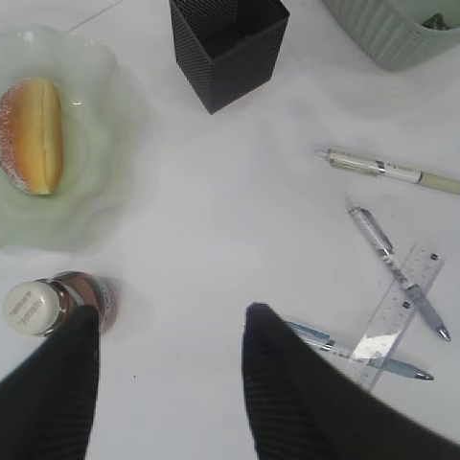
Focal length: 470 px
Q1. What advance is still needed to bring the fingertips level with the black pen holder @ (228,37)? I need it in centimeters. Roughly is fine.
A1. 41 cm

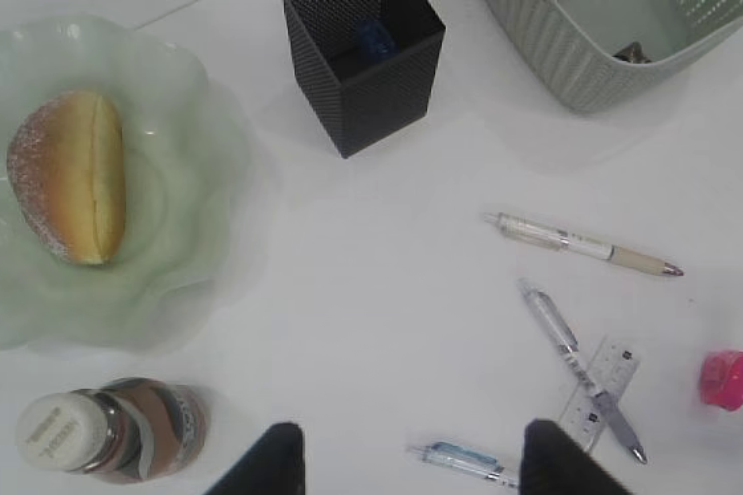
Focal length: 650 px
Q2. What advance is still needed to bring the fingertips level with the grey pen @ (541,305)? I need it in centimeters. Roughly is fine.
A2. 32 cm

